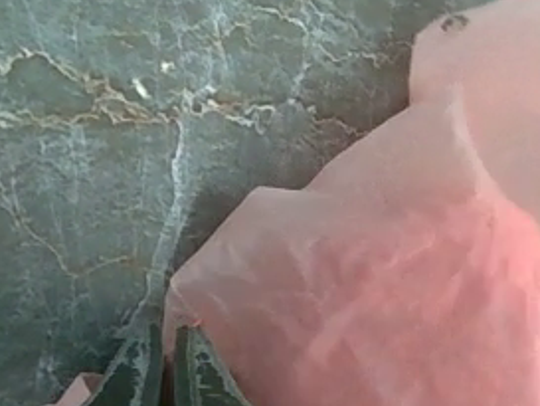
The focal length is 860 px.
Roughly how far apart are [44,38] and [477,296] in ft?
0.30

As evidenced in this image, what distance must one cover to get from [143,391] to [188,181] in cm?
5.4

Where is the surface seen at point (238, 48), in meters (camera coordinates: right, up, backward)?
(-0.006, 0.029, -0.162)

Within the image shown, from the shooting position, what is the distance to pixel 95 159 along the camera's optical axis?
0.14 m

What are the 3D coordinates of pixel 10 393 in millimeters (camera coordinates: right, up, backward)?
(-40, -29, -128)

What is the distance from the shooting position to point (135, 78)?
0.14m

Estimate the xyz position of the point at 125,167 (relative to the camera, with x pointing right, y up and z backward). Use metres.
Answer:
(-0.025, 0.006, -0.143)

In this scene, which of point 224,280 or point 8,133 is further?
point 224,280

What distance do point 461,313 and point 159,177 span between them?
63mm

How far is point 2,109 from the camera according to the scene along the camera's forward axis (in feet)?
0.40

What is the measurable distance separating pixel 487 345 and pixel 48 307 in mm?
81

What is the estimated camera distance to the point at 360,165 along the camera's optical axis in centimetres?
18.7

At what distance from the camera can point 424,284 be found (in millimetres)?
167

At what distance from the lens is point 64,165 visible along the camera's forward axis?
5.20 inches

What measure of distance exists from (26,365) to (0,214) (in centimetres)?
2.5

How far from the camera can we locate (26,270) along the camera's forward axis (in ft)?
0.42

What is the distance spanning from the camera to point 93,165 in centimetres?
13.7

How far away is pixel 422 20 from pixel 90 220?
113mm

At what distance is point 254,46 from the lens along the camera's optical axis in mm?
165
